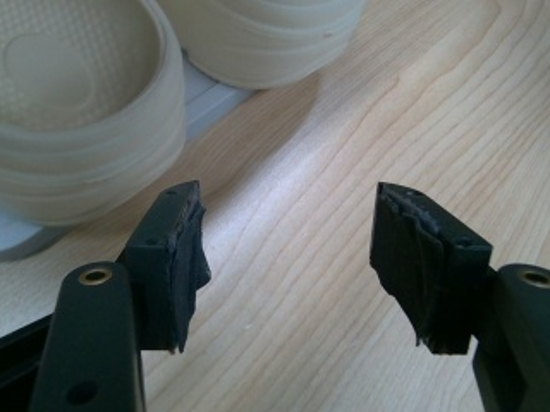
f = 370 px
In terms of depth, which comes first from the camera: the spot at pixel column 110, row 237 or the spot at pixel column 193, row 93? the spot at pixel column 110, row 237
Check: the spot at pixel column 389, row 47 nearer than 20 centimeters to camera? no
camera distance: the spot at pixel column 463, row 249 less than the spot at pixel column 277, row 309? yes
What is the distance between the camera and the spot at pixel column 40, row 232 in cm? 13.4 centimeters
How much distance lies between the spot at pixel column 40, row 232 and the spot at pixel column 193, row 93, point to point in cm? 9.0 centimeters
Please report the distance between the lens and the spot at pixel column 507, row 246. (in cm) 19.8 centimeters
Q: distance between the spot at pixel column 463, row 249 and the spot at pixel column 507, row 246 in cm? 15.0 centimeters
